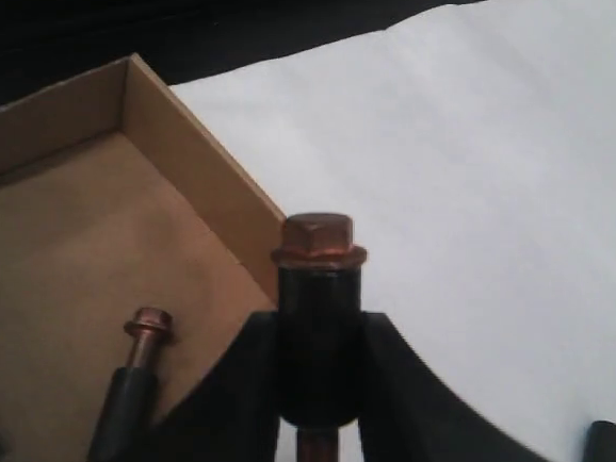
Q: Which is nearer in depth, the surface at 84,417 or the surface at 462,100?
A: surface at 84,417
Q: If I'm looking through this camera, how far away is the surface at 207,137 (millimetres)? Roughly is fine. Number only.
A: 224
Q: What's the depth of the surface at 114,370 in this frame (millimetres)? Roughly is fine. Number only.
A: 210
Q: Who's closer to the camera, the surface at 562,455 or the surface at 250,331?
A: surface at 250,331
Q: Checking: how far is the surface at 375,291 from my camera right now (millimetres)? Roughly is fine. Number only.
A: 278
